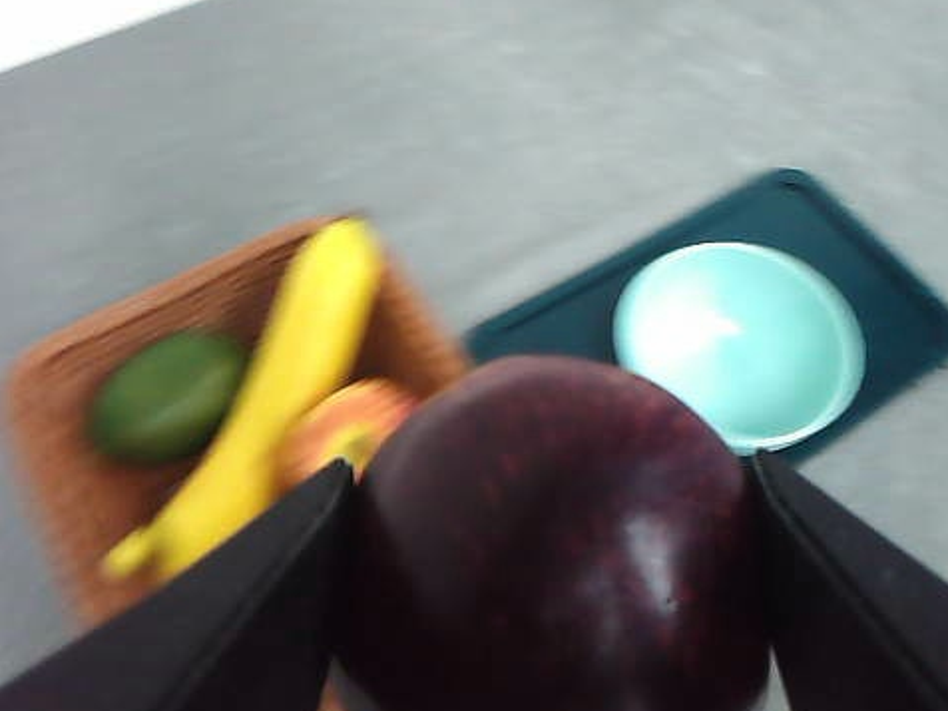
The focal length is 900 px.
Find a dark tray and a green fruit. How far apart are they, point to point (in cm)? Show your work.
Dark tray: pixel (907, 311), depth ≈ 55.0 cm
Green fruit: pixel (168, 395), depth ≈ 43.7 cm
Offset across the image ≈ 40.1 cm
Depth offset = 55.0 − 43.7 = 11.3 cm
Straight-line distance = √(offset across the image² + depth offset²) = √(40.1² + 11.3²) = 41.7 cm
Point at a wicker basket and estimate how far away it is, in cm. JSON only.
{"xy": [54, 405], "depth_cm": 44.3}
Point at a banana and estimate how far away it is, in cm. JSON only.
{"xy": [291, 361], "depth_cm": 44.2}
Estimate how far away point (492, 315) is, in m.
0.540
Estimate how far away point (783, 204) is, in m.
0.595
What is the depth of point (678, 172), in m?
0.611
